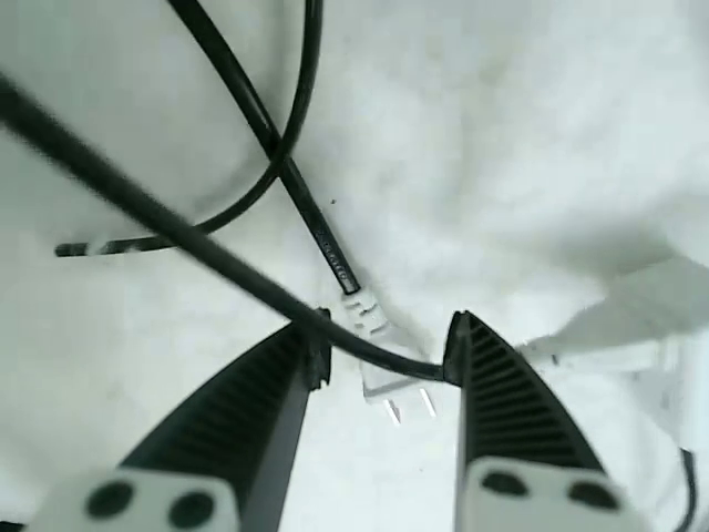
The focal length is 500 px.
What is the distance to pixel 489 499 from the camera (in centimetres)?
7.2

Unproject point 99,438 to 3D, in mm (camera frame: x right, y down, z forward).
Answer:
(-106, 68, 200)

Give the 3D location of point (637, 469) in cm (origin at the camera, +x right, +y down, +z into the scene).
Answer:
(10.3, 7.7, 19.0)

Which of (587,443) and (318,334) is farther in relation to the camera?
(318,334)

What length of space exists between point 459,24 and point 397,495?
177 mm

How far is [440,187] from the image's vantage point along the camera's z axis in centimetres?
13.2

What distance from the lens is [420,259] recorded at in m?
0.145

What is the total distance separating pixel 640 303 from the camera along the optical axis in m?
0.128

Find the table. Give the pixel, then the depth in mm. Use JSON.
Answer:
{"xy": [532, 133], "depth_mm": 122}

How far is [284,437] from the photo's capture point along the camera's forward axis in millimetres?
100

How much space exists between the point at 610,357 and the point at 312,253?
3.27 inches

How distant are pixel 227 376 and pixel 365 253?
0.056m

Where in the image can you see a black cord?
[223,261]

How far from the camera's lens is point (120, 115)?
0.127 m

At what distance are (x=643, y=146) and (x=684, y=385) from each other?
58 mm

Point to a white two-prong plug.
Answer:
(377, 371)

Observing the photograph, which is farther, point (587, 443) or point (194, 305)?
point (194, 305)

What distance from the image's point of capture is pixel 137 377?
18.0 centimetres

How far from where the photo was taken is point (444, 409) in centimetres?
17.9

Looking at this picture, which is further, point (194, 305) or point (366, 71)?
point (194, 305)
